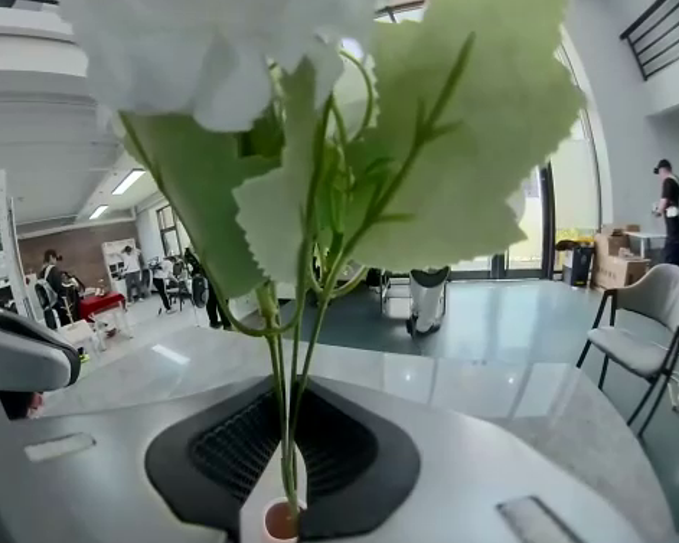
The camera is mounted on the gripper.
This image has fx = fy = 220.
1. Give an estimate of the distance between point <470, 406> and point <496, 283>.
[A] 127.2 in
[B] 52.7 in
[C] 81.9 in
A
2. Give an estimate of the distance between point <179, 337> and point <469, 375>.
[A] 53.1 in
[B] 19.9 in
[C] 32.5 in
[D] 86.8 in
C
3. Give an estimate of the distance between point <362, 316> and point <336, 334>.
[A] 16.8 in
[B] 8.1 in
A
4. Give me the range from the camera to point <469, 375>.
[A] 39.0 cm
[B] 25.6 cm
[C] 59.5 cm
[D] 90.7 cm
A
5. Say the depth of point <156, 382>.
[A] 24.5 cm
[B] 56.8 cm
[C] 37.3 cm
C
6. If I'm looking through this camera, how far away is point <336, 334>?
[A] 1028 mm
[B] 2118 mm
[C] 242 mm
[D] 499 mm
B
